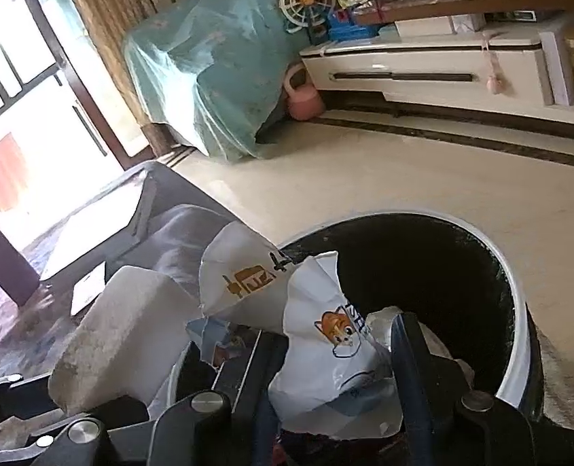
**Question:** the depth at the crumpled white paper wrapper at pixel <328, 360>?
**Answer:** Roughly 105 mm.

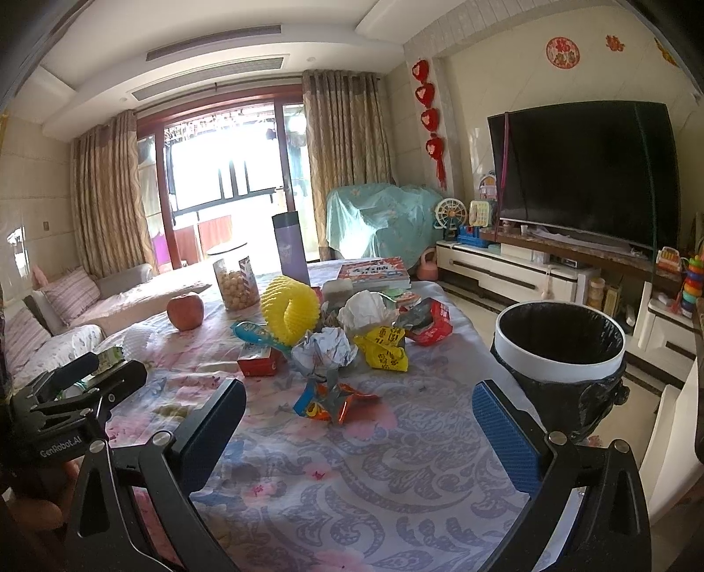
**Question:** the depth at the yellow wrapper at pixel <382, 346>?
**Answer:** Roughly 301 mm.

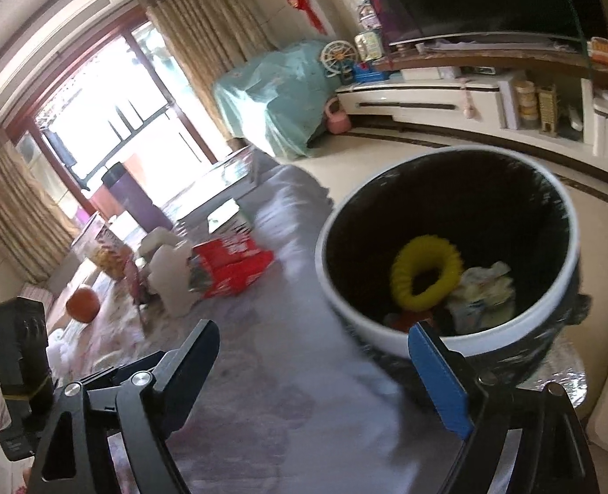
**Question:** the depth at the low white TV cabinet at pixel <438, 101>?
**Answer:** Roughly 971 mm.

